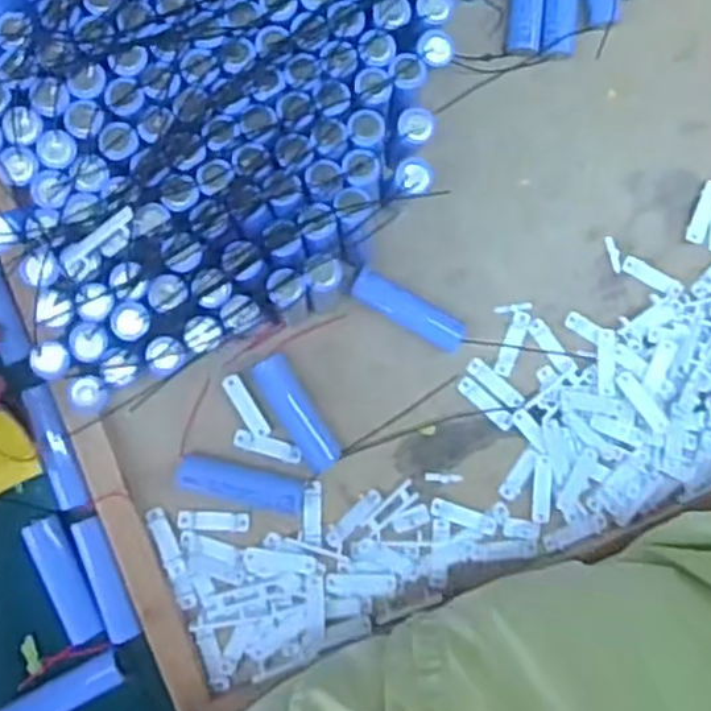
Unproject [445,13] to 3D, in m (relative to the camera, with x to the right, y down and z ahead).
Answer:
(0.043, -0.166, 0.404)

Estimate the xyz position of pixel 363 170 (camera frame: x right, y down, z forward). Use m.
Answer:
(0.004, -0.089, 0.408)

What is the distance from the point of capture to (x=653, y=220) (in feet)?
1.540

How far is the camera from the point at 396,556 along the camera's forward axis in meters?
0.473

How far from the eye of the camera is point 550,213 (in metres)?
0.473

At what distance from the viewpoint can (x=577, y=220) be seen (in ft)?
1.551

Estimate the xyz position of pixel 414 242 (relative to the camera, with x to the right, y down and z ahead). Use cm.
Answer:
(3.3, -6.3, 47.5)

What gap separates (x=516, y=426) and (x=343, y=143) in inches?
7.17

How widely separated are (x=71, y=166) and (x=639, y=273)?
30.0cm

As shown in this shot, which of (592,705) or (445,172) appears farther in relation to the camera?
(445,172)

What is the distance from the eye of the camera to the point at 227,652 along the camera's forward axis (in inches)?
18.91

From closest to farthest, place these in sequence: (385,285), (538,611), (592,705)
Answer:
1. (592,705)
2. (538,611)
3. (385,285)

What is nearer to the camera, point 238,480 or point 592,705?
point 592,705

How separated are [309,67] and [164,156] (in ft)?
0.261

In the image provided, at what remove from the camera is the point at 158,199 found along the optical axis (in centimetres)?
40.4

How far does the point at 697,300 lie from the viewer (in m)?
0.468

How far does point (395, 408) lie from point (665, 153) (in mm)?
208

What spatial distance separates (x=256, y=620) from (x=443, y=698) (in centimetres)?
16.6

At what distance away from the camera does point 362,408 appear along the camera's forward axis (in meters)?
0.476

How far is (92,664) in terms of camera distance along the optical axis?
0.478 m

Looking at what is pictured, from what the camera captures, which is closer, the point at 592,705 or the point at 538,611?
the point at 592,705

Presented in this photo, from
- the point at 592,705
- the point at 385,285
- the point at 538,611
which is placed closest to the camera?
the point at 592,705

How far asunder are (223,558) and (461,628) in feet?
0.509
